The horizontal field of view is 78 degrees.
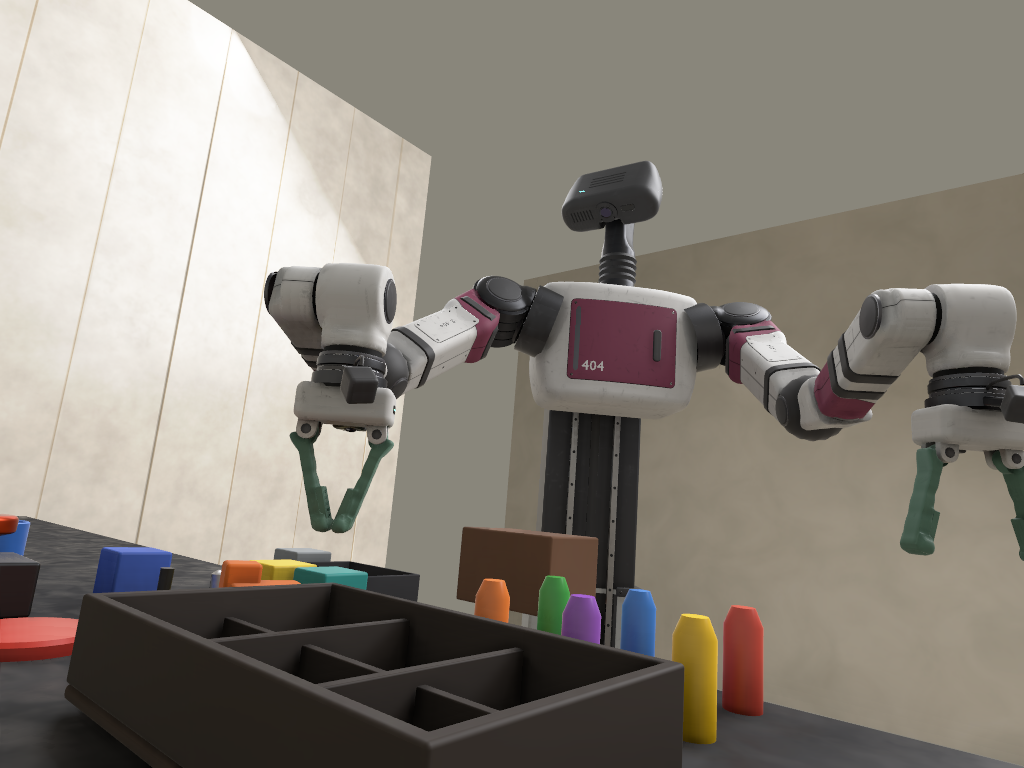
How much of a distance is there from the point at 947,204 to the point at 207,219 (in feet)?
12.783

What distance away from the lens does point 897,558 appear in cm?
345.5

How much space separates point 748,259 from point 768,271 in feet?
0.573

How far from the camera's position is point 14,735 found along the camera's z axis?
29.1cm

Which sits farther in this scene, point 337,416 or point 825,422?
point 825,422

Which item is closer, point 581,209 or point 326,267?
point 326,267

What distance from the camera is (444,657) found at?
1.206 feet

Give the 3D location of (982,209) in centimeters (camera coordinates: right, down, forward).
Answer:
(262.7, -97.4, 352.5)

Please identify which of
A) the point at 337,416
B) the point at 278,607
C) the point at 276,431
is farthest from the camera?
the point at 276,431

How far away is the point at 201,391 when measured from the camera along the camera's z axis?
7.742 ft

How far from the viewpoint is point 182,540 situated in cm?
227.5

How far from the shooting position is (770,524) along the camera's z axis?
153.86 inches

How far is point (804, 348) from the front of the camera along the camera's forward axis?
156.98 inches

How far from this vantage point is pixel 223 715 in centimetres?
23.0

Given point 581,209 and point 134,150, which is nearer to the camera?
point 581,209

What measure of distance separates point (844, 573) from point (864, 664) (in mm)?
478

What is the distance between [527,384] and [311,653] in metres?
5.059

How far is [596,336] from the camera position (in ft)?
3.382

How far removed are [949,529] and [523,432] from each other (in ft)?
9.792

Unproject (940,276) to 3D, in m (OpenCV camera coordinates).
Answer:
(2.437, -0.611, 3.590)

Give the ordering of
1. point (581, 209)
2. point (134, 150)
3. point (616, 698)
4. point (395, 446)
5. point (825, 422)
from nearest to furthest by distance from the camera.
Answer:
point (616, 698), point (825, 422), point (581, 209), point (134, 150), point (395, 446)

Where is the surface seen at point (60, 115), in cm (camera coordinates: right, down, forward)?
(-147.7, -87.9, 206.5)

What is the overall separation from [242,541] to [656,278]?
3.463 metres
